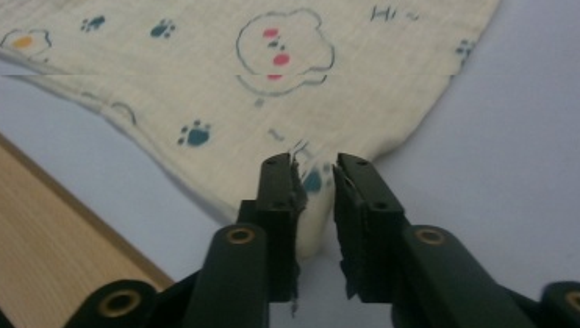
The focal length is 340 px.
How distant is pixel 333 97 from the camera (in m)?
0.16

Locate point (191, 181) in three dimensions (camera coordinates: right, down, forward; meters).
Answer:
(-0.040, 0.007, 0.136)

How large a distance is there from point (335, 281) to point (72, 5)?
23.2 cm

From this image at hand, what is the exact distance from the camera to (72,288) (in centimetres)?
13.1

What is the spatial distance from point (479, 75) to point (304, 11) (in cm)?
9.8

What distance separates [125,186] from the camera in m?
0.15

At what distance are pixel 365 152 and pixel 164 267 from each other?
0.09 metres

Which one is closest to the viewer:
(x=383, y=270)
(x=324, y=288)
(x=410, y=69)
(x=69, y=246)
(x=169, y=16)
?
(x=383, y=270)

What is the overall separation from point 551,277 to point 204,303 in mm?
121

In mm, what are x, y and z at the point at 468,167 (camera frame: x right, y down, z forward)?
(71, 2, 136)

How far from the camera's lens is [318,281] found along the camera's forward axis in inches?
4.74

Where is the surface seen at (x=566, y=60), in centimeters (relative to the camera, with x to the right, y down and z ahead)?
(12.8, -4.8, 15.8)

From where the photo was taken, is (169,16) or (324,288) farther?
(169,16)

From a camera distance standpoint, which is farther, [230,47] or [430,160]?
[230,47]

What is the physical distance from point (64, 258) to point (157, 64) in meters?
0.10

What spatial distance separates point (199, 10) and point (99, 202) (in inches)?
4.95

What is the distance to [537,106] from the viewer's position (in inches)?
5.76

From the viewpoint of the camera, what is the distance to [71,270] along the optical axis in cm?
13.5

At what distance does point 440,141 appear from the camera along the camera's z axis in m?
0.14

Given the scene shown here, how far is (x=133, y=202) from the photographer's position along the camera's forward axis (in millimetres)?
143

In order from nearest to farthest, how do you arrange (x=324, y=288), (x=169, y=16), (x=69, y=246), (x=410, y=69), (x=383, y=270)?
(x=383, y=270) < (x=324, y=288) < (x=69, y=246) < (x=410, y=69) < (x=169, y=16)

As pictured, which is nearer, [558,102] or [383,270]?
[383,270]

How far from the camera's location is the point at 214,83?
16.9 cm
